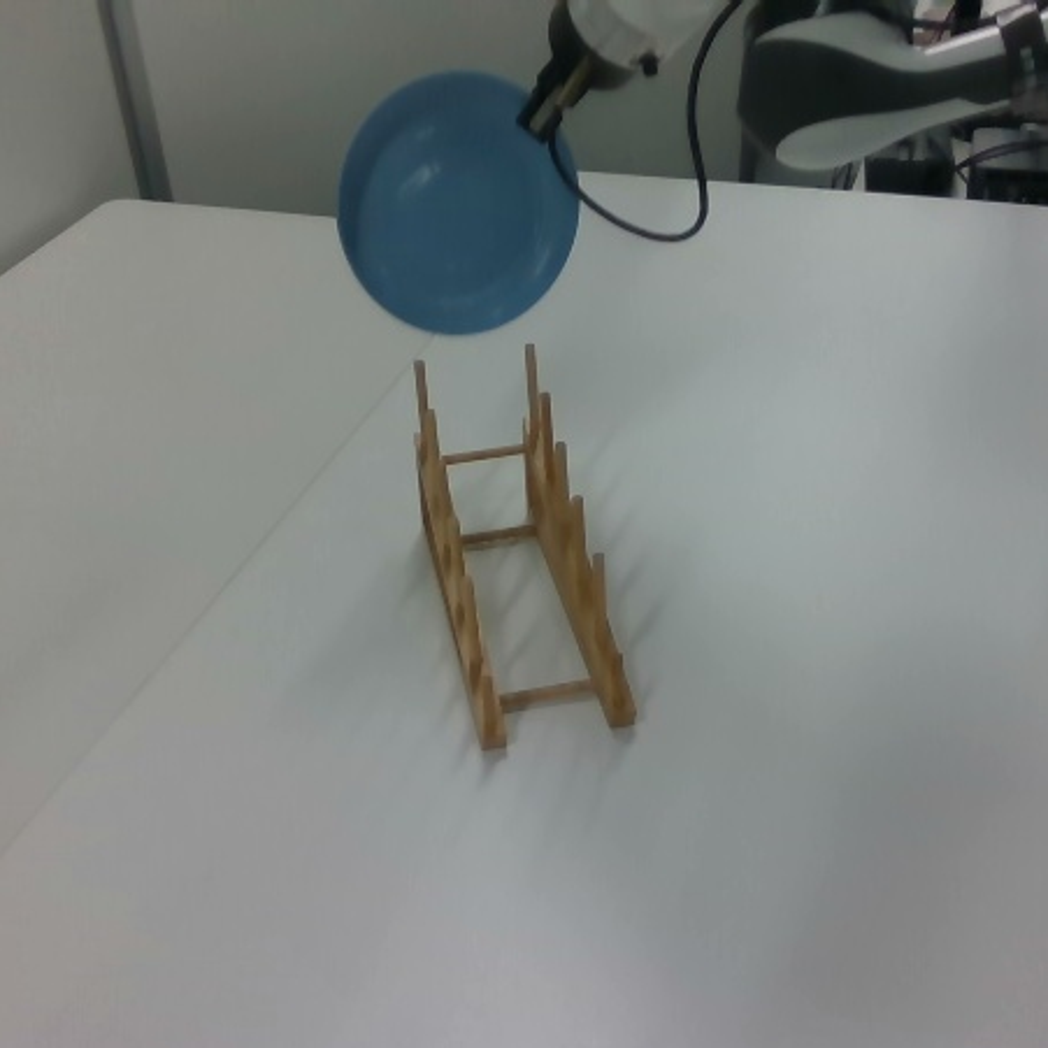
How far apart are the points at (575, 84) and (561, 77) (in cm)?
1.1
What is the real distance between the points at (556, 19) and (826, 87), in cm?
22.9
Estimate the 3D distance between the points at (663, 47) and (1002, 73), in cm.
21.2
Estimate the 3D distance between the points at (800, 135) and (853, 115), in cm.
3.2
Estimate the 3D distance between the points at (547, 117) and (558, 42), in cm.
5.9
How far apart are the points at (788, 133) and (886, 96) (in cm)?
5.8
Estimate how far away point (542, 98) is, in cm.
105.7
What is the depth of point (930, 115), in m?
0.83
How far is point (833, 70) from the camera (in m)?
0.81
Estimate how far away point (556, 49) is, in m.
0.97
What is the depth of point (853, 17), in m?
0.81
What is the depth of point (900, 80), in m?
0.81
